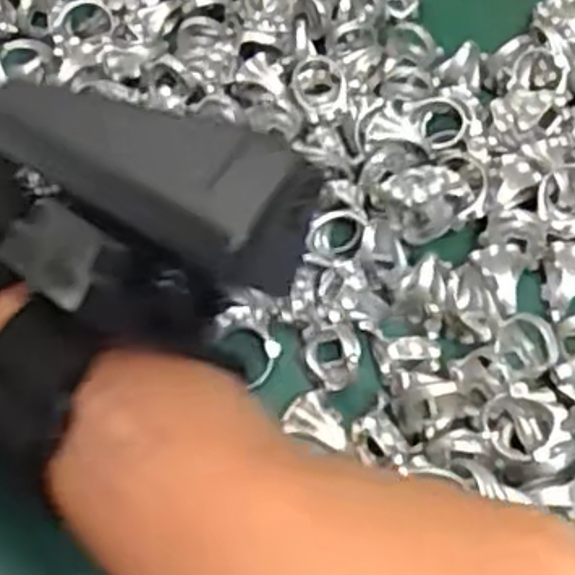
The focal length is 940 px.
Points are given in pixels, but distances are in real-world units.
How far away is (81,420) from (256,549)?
0.04m

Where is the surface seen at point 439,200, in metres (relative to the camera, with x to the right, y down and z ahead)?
(0.052, -0.031, 0.323)

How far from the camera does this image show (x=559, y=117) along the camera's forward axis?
1.183 ft

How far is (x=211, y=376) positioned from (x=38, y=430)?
3.7 centimetres

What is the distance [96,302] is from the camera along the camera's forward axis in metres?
0.17

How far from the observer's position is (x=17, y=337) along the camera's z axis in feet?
0.62

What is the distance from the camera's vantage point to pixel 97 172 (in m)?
0.18

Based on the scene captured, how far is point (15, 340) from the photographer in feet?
0.62

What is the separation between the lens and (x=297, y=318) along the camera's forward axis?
322mm

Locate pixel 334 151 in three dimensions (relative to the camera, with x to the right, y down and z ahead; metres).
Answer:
(0.017, -0.051, 0.346)

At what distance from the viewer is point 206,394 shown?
19.3 centimetres

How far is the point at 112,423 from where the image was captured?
7.05 inches

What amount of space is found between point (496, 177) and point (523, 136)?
0.03m

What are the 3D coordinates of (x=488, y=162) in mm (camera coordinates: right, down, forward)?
(75, -47, 349)

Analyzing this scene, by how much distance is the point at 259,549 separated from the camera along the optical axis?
0.17m
